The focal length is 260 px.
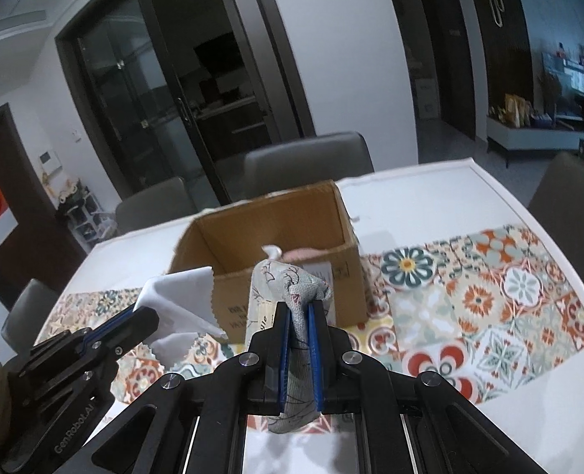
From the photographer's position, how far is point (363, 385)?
6.4 cm

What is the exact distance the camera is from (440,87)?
2582 millimetres

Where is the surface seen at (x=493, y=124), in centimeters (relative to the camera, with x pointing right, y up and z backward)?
(183.1, 104.4, -164.5)

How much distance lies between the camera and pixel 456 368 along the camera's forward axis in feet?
0.785

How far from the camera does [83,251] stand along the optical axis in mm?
1760

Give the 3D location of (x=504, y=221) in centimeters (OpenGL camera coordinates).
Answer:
(42.1, 3.3, -38.4)

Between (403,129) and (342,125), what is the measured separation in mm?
366

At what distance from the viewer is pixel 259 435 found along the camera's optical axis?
0.248 meters

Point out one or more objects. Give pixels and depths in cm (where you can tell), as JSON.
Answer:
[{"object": "grey fabric pouch", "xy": [290, 287], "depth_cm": 13.1}, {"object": "tiled floral band", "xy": [482, 300]}]

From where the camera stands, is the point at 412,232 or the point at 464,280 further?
the point at 412,232

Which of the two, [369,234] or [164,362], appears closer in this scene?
[164,362]

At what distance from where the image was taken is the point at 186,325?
17.3 cm

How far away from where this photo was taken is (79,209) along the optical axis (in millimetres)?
1553

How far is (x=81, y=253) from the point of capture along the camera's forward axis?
1.730 meters

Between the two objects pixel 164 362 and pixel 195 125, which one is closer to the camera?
pixel 164 362

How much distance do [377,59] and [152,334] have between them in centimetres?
146.1

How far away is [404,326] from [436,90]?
361.2 centimetres

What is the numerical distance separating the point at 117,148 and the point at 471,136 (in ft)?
11.379
